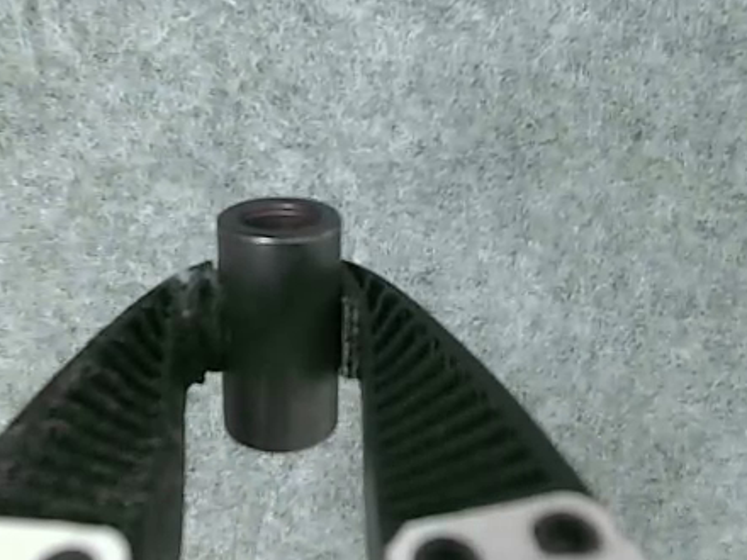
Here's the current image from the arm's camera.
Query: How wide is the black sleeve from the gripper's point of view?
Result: 1.9 cm.
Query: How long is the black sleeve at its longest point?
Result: 4.3 cm.
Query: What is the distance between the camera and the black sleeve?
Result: 12.5 cm.
